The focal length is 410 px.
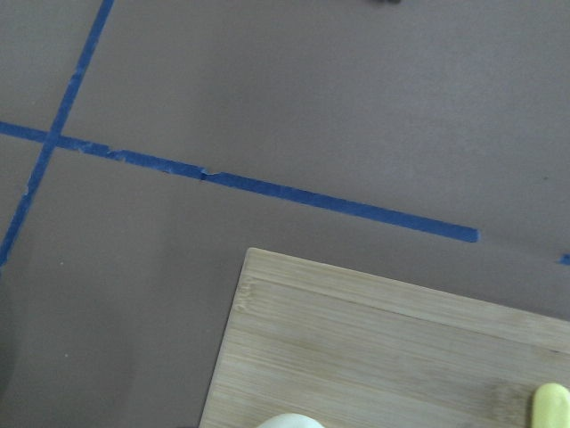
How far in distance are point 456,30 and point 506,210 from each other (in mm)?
146

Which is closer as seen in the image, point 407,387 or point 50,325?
point 407,387

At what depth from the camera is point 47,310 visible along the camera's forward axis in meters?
0.290

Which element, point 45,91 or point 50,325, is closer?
point 50,325

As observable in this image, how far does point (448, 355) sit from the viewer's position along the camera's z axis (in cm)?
24.8

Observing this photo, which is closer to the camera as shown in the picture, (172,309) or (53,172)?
(172,309)

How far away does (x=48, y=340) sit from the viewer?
0.284 m

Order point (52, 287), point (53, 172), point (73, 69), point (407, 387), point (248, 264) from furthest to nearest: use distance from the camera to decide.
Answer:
1. point (73, 69)
2. point (53, 172)
3. point (52, 287)
4. point (248, 264)
5. point (407, 387)

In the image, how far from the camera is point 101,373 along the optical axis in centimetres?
27.6

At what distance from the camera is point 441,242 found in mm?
280

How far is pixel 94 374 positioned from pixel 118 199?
0.400 feet

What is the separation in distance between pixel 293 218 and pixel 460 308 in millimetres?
122

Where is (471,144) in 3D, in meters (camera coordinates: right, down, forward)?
(0.133, -0.049, 0.296)

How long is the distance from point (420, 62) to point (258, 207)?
0.166 meters

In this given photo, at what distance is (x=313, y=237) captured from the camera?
0.287 meters

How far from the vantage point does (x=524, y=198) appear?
0.930 ft

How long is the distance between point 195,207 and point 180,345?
9.6cm

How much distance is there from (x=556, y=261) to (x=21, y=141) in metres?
0.399

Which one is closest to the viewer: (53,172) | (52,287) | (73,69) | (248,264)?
(248,264)

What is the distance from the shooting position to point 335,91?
1.030 feet

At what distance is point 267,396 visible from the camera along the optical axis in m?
0.250

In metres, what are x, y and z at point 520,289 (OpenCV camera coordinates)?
(0.153, 0.050, 0.268)

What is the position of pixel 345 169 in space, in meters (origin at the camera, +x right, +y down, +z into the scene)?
(0.043, -0.031, 0.298)
